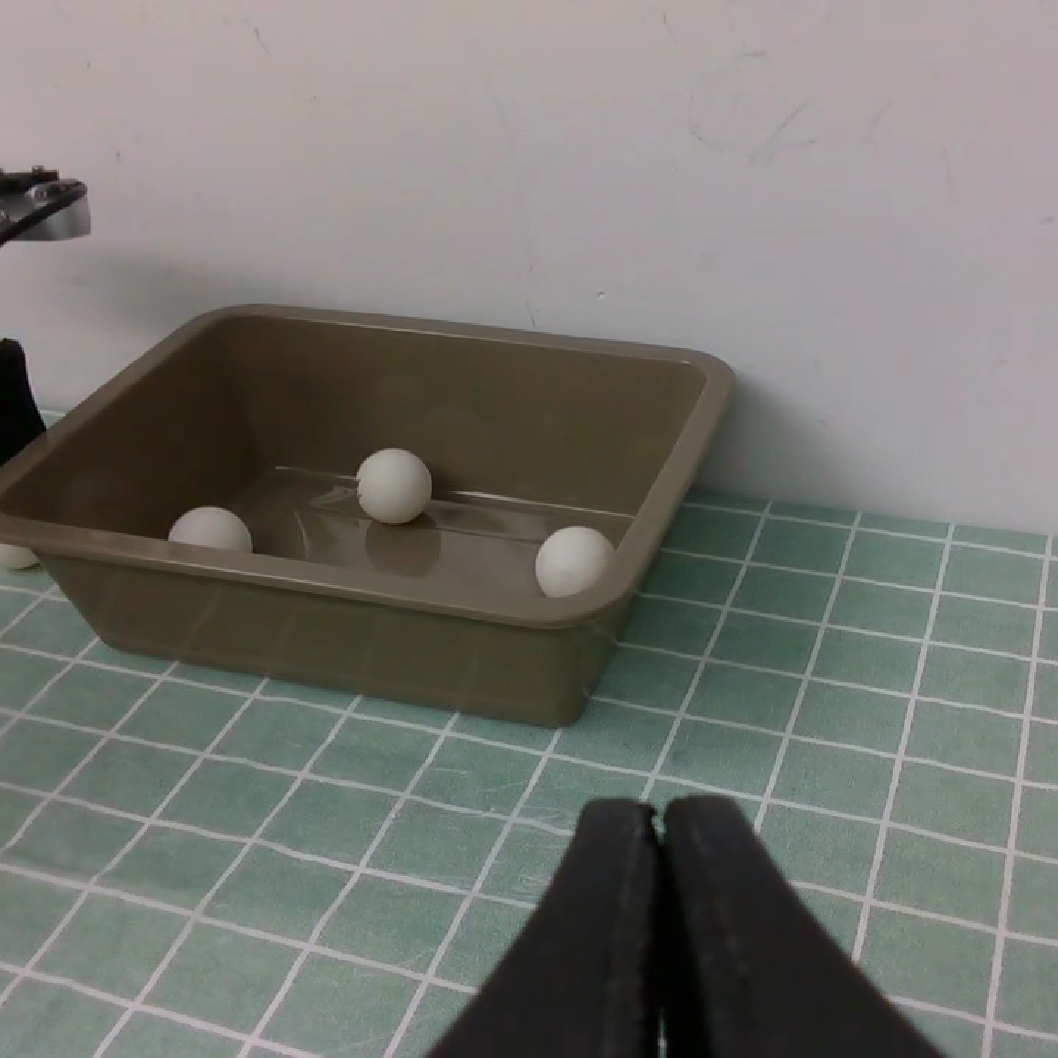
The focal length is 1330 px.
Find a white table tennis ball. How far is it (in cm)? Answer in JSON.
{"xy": [394, 475], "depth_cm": 70.7}
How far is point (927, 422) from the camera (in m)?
0.686
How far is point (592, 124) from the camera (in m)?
0.647
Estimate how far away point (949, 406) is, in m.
0.677
